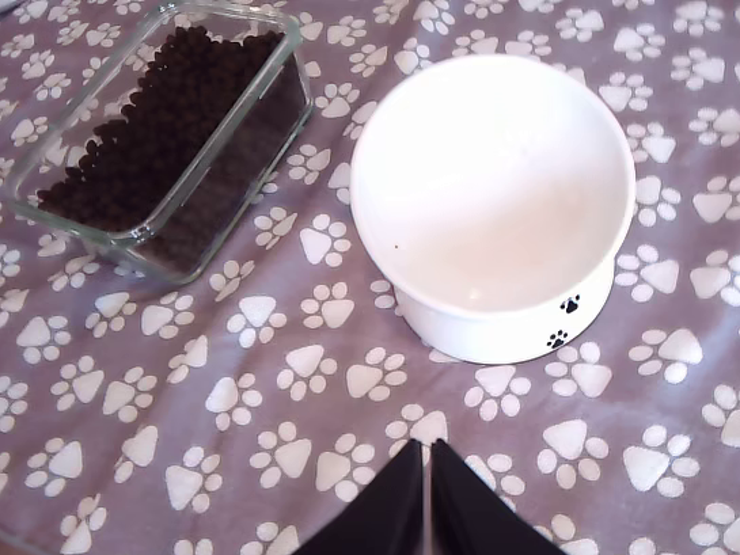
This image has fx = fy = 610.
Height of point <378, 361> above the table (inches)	0.0
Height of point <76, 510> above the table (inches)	0.0
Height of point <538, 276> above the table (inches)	1.6
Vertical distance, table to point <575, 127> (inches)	2.5
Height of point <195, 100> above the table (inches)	1.3
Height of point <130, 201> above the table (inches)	1.6
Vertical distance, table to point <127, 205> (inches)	1.6
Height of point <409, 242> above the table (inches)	1.8
